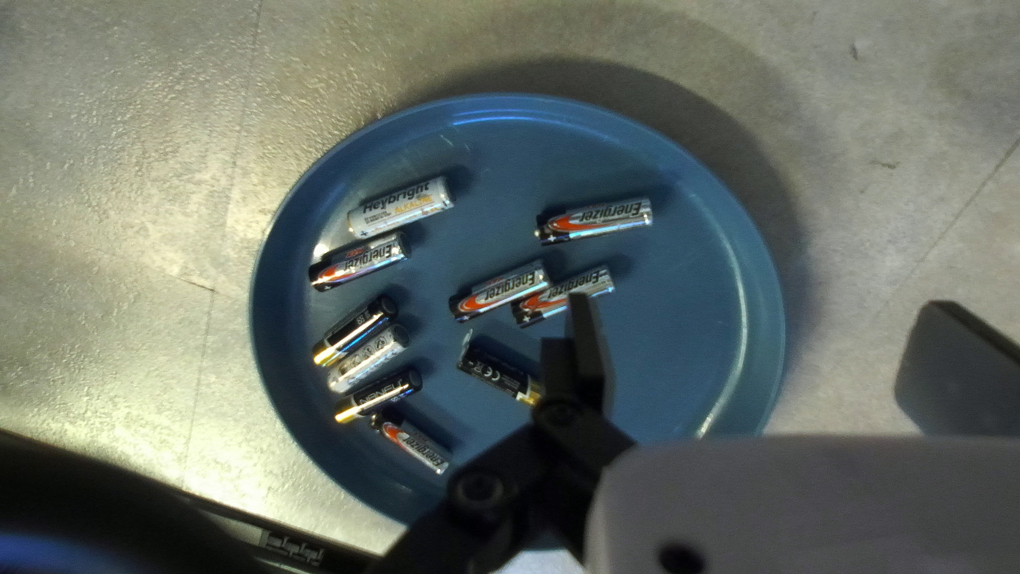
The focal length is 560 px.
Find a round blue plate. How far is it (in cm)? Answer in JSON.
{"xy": [536, 152], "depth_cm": 24.2}
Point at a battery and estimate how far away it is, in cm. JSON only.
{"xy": [603, 218], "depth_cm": 24.1}
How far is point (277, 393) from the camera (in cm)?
28.9
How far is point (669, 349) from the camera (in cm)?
28.1
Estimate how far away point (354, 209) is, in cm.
25.2
